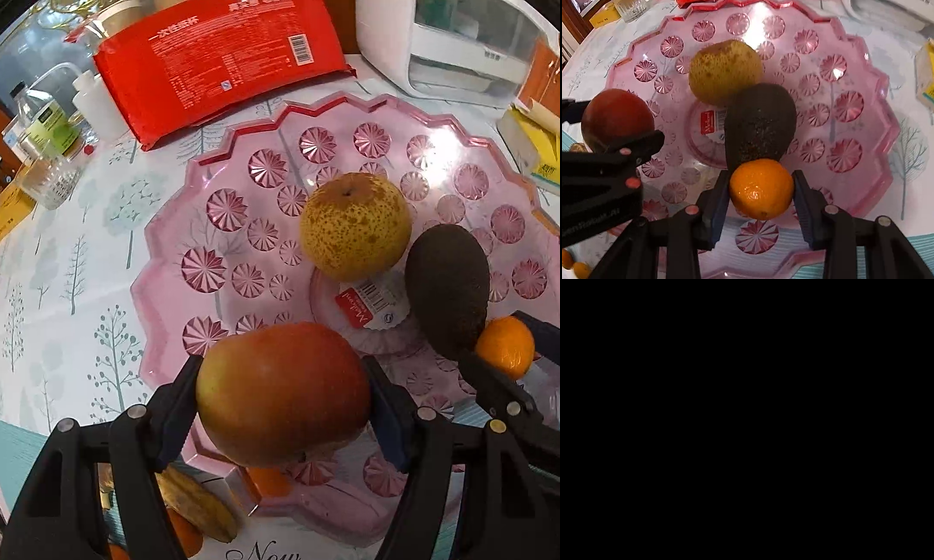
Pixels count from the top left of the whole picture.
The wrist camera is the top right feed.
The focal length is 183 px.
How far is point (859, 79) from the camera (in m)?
0.137
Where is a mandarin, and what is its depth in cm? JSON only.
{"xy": [761, 193], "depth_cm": 9.6}
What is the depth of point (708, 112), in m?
0.191
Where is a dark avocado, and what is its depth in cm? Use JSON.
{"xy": [760, 125], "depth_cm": 12.5}
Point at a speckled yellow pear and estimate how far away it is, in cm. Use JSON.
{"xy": [726, 70], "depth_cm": 14.4}
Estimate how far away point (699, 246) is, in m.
0.063
